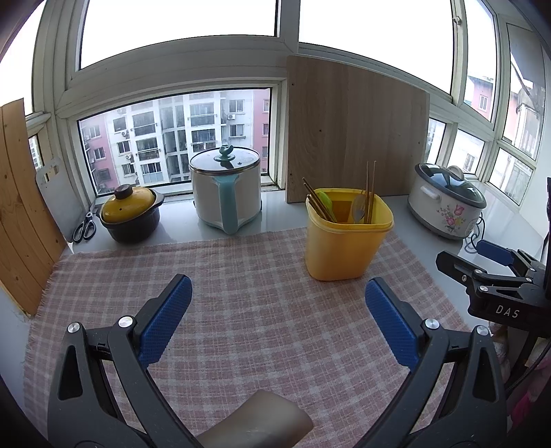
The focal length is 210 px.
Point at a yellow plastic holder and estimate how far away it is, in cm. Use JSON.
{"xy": [344, 241], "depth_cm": 31.1}
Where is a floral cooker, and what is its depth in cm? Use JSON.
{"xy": [446, 202], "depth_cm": 43.6}
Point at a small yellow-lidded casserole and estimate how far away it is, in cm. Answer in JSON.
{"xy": [130, 214], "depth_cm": 39.3}
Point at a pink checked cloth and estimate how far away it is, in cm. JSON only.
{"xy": [241, 293], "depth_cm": 35.6}
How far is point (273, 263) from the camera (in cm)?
41.6
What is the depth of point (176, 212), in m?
0.55
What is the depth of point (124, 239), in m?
0.41
